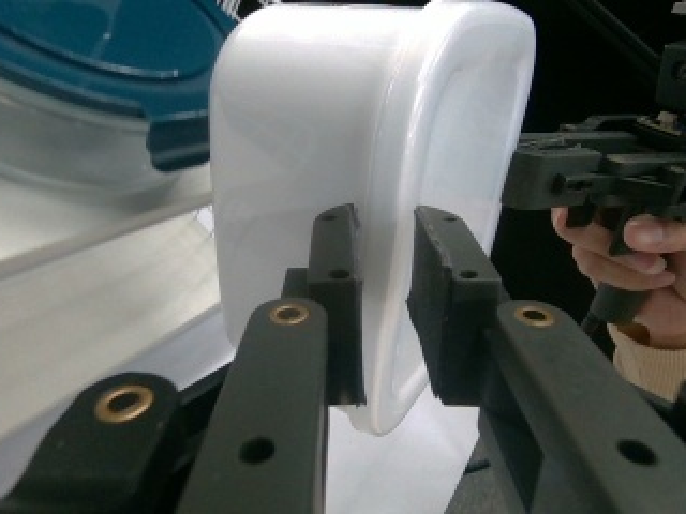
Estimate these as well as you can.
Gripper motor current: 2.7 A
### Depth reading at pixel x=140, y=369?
I'd say 15.4 inches.

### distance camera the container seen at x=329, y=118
The container seen at x=329, y=118 sits about 5.0 inches away.

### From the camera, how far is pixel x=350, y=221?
The depth is 4.1 inches.

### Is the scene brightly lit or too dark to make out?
Brightly lit

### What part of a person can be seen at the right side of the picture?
A hand

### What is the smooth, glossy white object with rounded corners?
It is a white plastic container with a lid.

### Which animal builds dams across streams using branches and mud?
Beavers build dams across streams using branches and mud.

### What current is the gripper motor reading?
2.7 A

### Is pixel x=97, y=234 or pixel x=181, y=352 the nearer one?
Pixel x=97, y=234 is nearer the lens.

